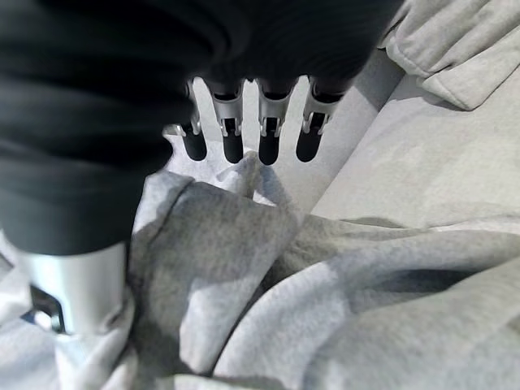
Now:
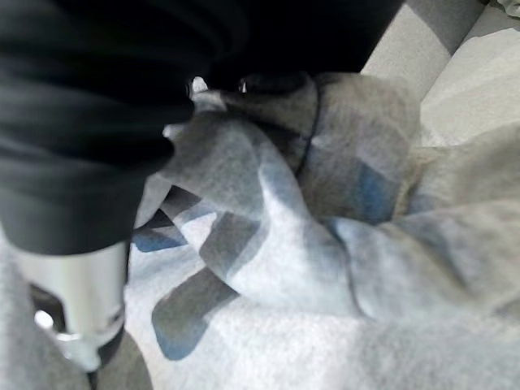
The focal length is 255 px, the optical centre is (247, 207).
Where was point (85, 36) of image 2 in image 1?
on the gripper
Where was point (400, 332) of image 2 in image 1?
out of view
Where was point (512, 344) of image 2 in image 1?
out of view
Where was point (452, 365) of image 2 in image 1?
out of view
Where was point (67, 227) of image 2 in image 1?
on the gripper
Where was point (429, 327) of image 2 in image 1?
out of view
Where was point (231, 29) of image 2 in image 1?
on the gripper
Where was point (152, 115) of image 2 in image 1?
on the gripper
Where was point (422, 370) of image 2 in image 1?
out of view
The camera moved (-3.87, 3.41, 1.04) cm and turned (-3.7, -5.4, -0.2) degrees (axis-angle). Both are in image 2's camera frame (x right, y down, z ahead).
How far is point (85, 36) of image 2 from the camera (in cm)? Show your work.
Same point in image 1: it moves with the camera, so can't triangulate
Estimated depth ≈ 4.2 cm
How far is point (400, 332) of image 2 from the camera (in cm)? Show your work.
Same point in image 1: out of view, so can't triangulate
Estimated depth ≈ 7.9 cm
